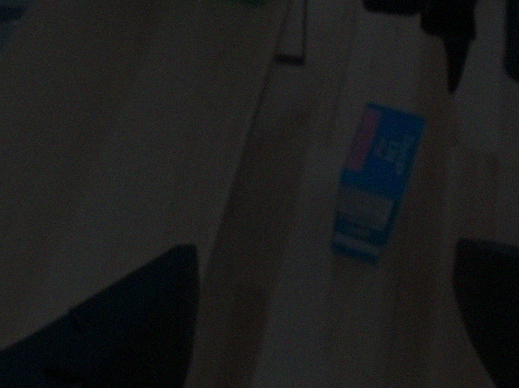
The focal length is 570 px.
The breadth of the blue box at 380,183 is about 0.043 m.
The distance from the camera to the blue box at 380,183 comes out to 0.378 m.
